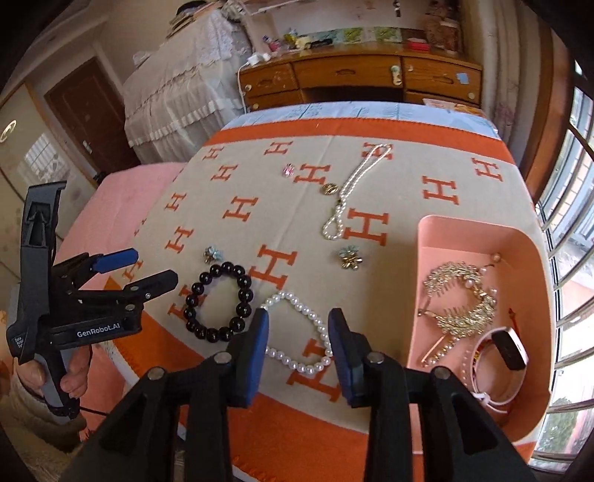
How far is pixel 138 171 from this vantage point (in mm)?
975

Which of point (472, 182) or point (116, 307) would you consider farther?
point (472, 182)

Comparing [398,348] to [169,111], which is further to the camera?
[169,111]

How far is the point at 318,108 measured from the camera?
0.44 metres

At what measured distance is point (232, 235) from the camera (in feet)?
0.92

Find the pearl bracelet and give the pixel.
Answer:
(300, 333)

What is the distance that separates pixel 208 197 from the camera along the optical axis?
346mm

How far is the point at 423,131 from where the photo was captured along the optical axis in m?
0.30

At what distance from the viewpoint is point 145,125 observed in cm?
134.8

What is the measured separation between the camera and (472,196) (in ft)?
0.69

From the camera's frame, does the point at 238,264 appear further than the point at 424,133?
No

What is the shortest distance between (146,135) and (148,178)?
1.10 m

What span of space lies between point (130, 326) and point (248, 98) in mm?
1292

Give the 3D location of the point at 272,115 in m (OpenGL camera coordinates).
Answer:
(-0.063, 0.346, -0.483)

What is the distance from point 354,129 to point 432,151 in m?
0.14

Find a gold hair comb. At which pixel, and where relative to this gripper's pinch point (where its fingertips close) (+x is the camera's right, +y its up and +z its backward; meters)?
(462, 300), offset (0.144, -0.004, -0.029)

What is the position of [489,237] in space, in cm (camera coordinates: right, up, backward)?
(17.5, 1.6, -15.2)

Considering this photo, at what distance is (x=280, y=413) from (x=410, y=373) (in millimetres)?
135

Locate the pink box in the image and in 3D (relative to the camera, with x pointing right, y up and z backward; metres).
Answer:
[479, 237], at (0.165, 0.016, -0.158)

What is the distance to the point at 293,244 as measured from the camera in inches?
9.66

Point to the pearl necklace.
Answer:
(349, 193)
